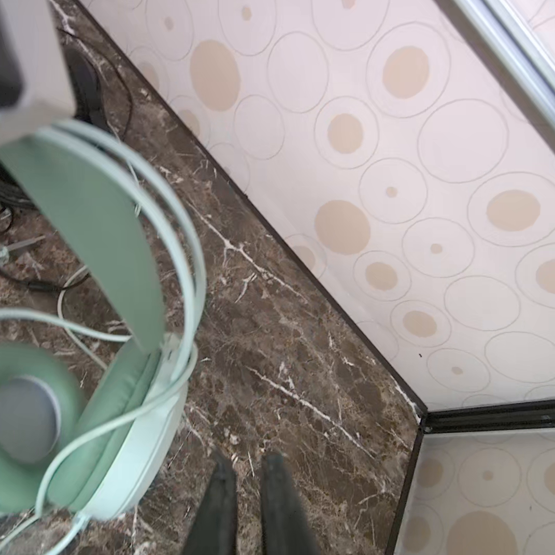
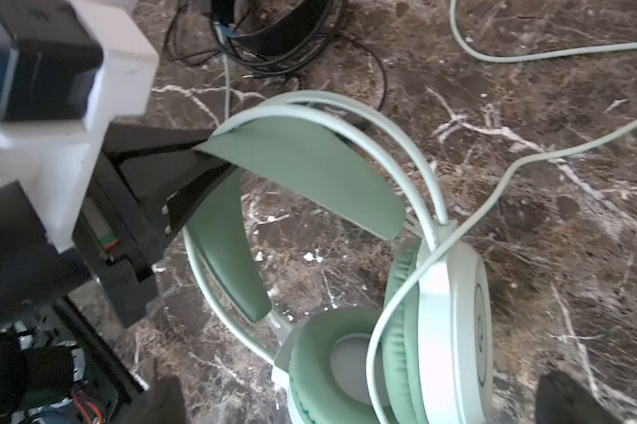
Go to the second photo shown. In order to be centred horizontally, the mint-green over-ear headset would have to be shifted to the left.
